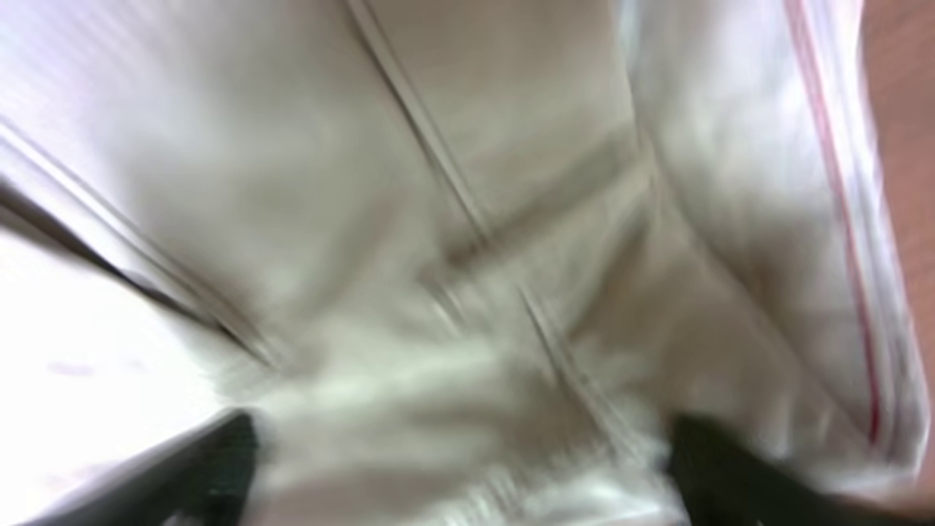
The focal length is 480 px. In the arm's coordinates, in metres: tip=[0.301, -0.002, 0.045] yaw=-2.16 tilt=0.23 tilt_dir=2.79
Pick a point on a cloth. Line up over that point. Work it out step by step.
Cloth: at (488, 203)
Spot straight below the gripper: (453, 270)
Offset right in the image ≈ 0.010 m
Offset up in the image ≈ 0.021 m
Image right, in the arm's axes = (cos(yaw), sin(yaw)) = (cos(-2.16), sin(-2.16)) = (-0.556, -0.831)
Image up, in the arm's axes = (-sin(yaw), cos(yaw)) = (0.831, -0.556)
Move = offset right · image right + offset up · image up = 0.010 · (-0.556, -0.831) + 0.021 · (0.831, -0.556) = (0.012, -0.020) m
Goal = tip + move = (0.301, -0.002) + (0.012, -0.020) = (0.313, -0.022) m
Length of the move = √(0.012² + (-0.020)²) = 0.023 m
Lined up to begin with (within 0.02 m)? 0.023 ≥ 0.02, so no
